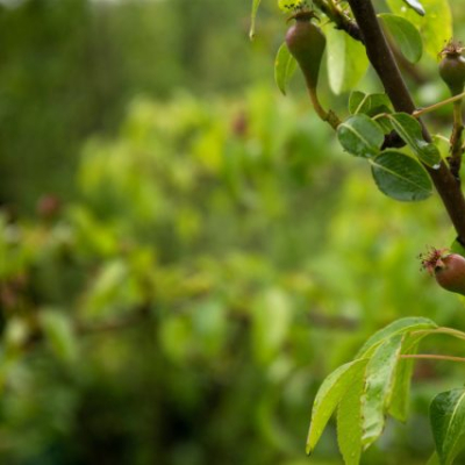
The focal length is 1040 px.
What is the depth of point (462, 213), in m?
0.331
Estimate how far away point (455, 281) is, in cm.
32.3
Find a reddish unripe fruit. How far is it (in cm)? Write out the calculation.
Location: (306, 45)
Edges: (300, 12), (313, 88)
Size in pixels = sqrt((313 - 300)**2 + (88 - 12)**2) = 77 px
True size ~ 2.5 cm
Depth = focal length * true size / size in pixels = 1040 * 2.5 / 77 = 33.8 cm
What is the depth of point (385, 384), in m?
0.295
